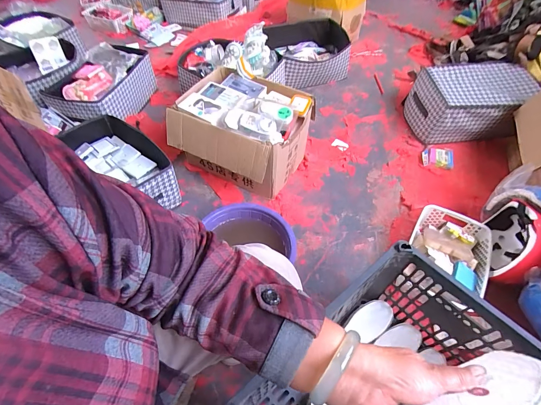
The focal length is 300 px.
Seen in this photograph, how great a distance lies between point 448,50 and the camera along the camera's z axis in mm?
1613

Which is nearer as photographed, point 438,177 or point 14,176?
point 14,176

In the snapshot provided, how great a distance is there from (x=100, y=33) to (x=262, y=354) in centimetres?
260.7

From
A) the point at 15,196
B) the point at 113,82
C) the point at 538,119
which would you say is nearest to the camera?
the point at 15,196

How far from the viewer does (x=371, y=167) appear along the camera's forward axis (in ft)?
3.878

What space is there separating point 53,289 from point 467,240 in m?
1.013

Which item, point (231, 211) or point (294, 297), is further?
point (231, 211)

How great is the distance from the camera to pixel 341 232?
981 mm

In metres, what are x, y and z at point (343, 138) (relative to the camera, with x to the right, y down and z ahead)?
(0.304, -0.270, 1.272)

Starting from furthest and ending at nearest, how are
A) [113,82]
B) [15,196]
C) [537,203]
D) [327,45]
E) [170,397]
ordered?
1. [327,45]
2. [113,82]
3. [537,203]
4. [170,397]
5. [15,196]

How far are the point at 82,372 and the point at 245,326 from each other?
0.133 meters

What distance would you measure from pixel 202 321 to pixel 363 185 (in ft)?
3.107

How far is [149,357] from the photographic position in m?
0.264

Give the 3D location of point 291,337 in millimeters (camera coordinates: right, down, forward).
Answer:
(19, 123, 266)

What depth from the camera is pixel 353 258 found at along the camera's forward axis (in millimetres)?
922

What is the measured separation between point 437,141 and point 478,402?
3.879 feet

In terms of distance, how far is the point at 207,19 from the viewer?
2.097m

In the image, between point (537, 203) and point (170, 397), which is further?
point (537, 203)

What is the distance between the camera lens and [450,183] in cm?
113.7

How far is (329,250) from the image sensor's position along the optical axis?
93.8 cm

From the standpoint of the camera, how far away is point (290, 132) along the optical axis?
0.924 meters

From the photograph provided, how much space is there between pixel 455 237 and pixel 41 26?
2452 millimetres

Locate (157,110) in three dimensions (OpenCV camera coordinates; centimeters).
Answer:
(-54.4, -44.3, 140.3)
